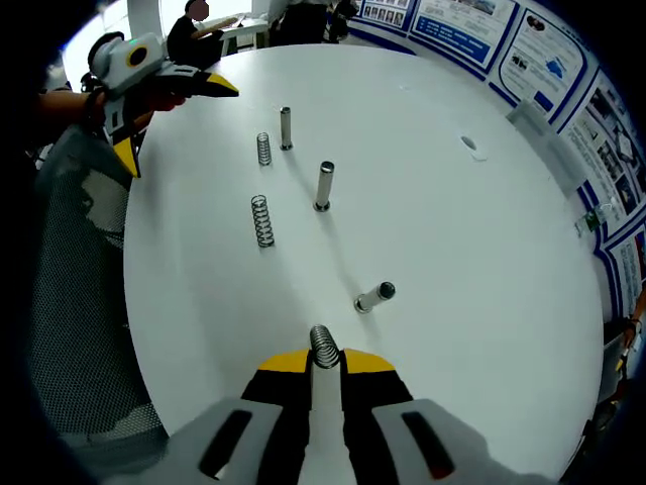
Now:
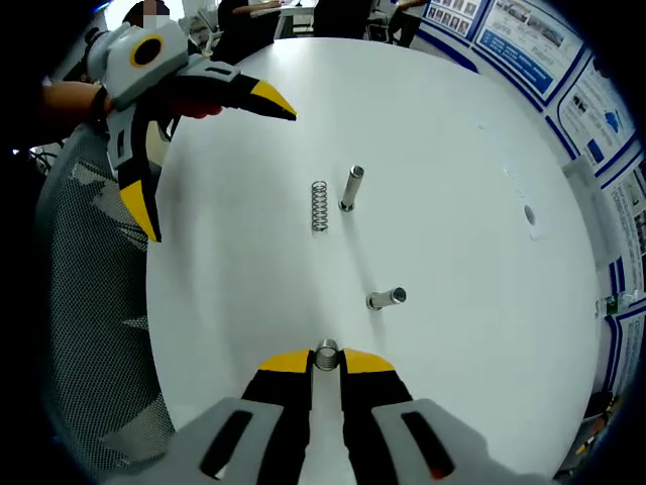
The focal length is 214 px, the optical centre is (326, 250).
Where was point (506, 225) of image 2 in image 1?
[441, 148]
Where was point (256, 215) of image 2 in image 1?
[217, 166]
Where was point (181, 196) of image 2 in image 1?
[156, 171]
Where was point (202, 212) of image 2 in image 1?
[174, 175]
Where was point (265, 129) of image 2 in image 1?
[220, 116]
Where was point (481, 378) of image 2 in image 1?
[462, 273]
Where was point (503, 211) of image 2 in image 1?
[435, 139]
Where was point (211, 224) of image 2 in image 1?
[181, 181]
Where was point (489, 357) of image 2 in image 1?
[461, 251]
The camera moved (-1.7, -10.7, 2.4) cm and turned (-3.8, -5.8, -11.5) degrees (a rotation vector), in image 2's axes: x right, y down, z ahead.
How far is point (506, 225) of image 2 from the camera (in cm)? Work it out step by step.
In image 1: (441, 148)
Lens distortion: too large to triangulate
Estimated depth ≈ 23.5 cm
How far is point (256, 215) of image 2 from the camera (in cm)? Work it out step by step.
In image 1: (217, 166)
Lens distortion: too large to triangulate
Estimated depth ≈ 20.6 cm
